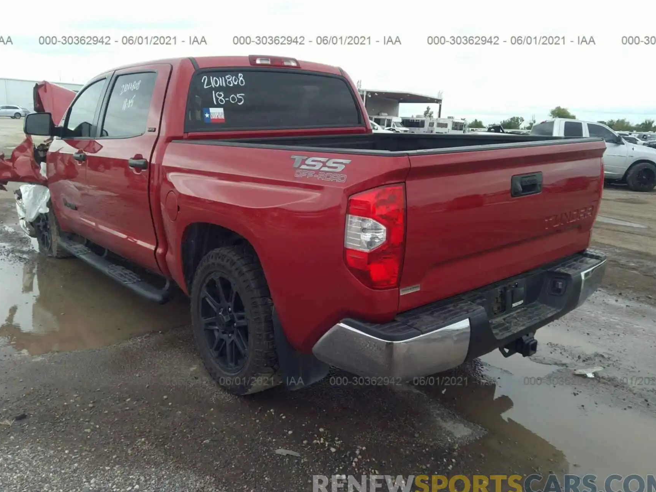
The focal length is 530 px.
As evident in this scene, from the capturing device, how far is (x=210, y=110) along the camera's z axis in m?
3.59

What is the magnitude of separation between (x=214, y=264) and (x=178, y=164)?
0.70 metres

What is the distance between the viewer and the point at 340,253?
88.1 inches

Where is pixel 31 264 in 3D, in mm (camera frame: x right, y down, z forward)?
(-3216, 196, 5663)

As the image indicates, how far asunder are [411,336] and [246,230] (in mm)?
1000

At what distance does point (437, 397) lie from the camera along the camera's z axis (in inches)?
127

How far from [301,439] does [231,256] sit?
3.41 feet

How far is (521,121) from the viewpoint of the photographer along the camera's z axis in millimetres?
51099

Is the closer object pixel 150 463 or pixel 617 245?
pixel 150 463

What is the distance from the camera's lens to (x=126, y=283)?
3.96 m

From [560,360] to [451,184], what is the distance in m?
2.10

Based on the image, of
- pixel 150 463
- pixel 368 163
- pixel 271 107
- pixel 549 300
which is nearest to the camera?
pixel 368 163

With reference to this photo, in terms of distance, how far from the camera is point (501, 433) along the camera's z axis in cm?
289

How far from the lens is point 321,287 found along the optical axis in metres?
2.36

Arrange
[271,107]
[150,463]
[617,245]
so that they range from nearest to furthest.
[150,463] < [271,107] < [617,245]

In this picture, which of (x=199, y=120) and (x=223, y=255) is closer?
(x=223, y=255)

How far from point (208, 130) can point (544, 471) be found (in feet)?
9.24

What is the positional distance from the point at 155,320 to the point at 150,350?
57 cm

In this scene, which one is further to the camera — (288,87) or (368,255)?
(288,87)

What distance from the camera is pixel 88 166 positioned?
14.2ft

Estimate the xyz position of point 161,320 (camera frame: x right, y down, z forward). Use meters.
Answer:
(-1.37, 0.61, 4.30)

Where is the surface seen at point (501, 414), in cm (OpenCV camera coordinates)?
(101, 98, 306)

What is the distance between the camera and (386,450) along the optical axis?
2716 mm
